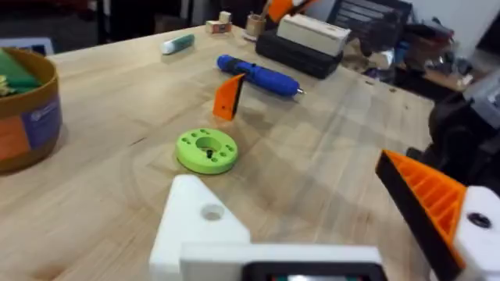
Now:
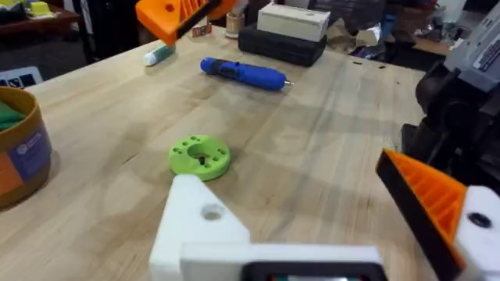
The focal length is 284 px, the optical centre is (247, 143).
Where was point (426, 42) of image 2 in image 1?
[435, 73]
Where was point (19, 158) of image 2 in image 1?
[31, 124]
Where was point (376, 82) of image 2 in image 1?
[385, 103]
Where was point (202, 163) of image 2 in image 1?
[209, 156]
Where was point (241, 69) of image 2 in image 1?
[256, 71]
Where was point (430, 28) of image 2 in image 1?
[441, 61]
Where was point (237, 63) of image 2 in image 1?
[254, 65]
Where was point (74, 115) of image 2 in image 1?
[87, 91]
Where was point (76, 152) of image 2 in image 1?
[84, 128]
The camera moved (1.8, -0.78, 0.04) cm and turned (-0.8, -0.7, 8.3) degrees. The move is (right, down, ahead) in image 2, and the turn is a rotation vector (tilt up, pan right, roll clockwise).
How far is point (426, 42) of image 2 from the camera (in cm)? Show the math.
Match in image 1: (435, 73)
Lens distortion: small
With the camera's turn undone = (435, 73) rotated by (0.8, 0.7, -8.3) degrees = (428, 41)
Shift in x = 428 − 426 = 2 px, too small to triangulate
Depth ≈ 176.5 cm
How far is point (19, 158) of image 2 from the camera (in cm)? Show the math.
Match in image 1: (31, 124)
Lens distortion: small
With the camera's turn undone = (31, 124) rotated by (0.8, 0.7, -8.3) degrees = (36, 151)
Shift in x = 36 − 19 = 17 px
Pixels from centre = 36 − 247 = -211 px
Depth = (focal length × move right − pixels from centre × move ahead) ÷ shift = (284 × 1.8 − (-211) × 0.04) ÷ 17 = (511.2 − (-8.44)) ÷ 17 = 519.64 ÷ 17 = 30.6 cm
